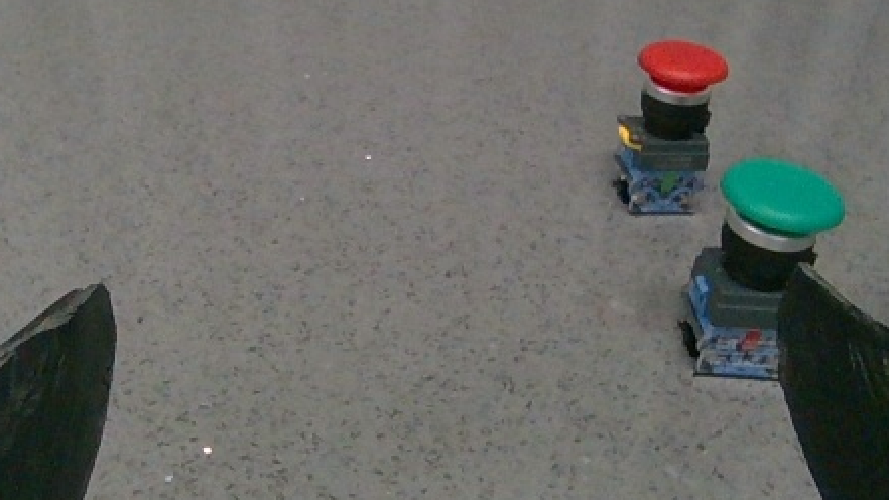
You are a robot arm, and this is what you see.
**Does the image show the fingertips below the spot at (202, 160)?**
yes

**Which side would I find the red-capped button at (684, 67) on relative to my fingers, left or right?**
right

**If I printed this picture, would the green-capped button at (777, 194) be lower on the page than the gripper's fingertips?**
no

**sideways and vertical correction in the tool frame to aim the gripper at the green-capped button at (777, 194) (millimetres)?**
right: 129 mm / down: 79 mm

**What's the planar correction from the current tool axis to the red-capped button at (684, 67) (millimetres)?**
right: 132 mm / down: 79 mm

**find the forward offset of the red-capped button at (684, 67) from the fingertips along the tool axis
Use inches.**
about 9.3 in

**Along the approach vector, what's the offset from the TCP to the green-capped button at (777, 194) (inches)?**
about 5.5 in

